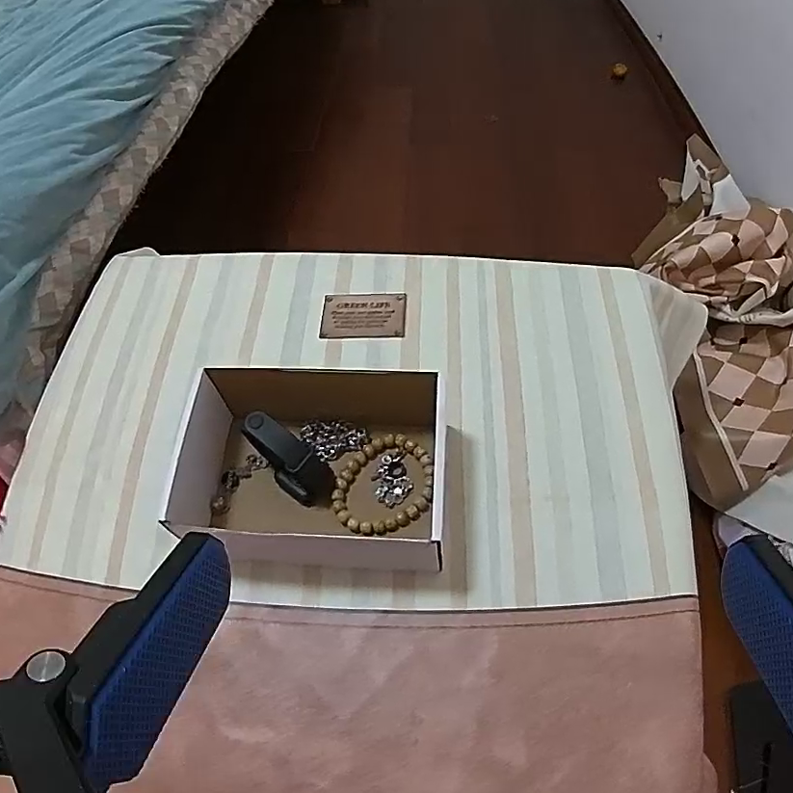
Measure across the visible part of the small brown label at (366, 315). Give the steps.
Real size: about 7.4 cm
Edges: (322, 317), (405, 315)
Size in the image = sqrt((405 - 322)^2 + (317 - 315)^2) = 83 px
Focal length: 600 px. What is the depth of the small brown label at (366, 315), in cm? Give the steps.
Distance = focal length * real size / size in the image = 600 * 7.4 / 83 = 53.5 cm
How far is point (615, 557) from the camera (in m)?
0.401
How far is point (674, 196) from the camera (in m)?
1.011
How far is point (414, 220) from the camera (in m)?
1.247
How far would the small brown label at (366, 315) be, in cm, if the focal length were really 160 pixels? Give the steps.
Distance = focal length * real size / size in the image = 160 * 7.4 / 83 = 14.3 cm
